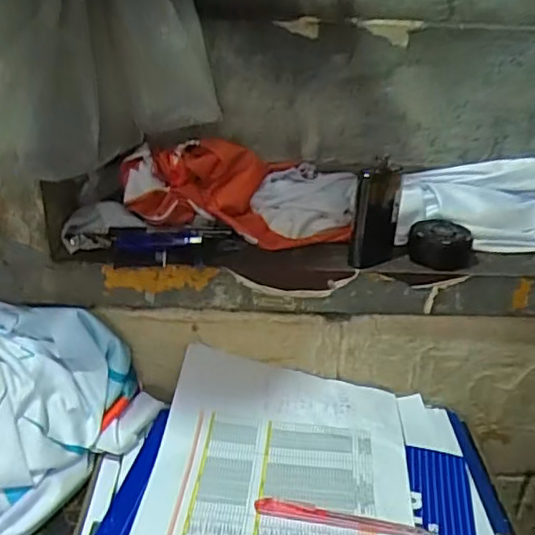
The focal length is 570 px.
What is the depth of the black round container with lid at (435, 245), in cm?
53.8
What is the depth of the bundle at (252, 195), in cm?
55.5
